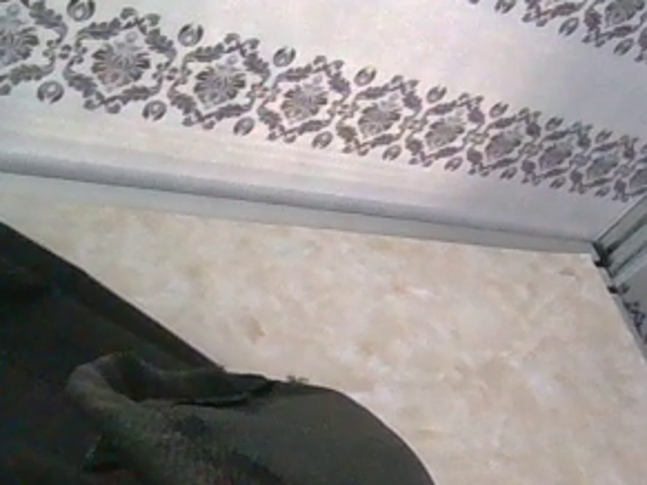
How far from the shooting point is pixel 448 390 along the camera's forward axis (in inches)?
22.36

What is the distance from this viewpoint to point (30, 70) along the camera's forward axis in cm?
48.3

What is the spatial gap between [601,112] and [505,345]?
197 mm

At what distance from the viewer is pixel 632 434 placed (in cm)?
64.0

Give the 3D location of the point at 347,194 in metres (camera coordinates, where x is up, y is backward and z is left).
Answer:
(0.033, -0.648, -0.019)

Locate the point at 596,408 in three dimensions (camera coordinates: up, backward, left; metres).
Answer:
(-0.124, -0.638, -0.206)

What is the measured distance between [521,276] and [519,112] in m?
0.13

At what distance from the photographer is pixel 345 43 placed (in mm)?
538

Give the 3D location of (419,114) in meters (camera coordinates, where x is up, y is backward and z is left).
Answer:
(0.086, -0.610, -0.066)

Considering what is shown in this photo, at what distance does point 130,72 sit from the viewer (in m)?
0.50

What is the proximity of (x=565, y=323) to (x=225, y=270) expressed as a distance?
0.972ft

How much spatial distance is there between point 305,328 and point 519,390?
170 millimetres

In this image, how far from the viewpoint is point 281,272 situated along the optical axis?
0.56 m

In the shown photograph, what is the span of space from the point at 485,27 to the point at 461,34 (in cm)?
1.7

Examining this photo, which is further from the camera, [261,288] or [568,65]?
[568,65]

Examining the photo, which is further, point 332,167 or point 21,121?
point 332,167

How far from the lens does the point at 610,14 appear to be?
587 mm

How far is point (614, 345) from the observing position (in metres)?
0.70

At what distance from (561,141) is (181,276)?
33.2 centimetres

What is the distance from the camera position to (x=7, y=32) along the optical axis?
0.46m
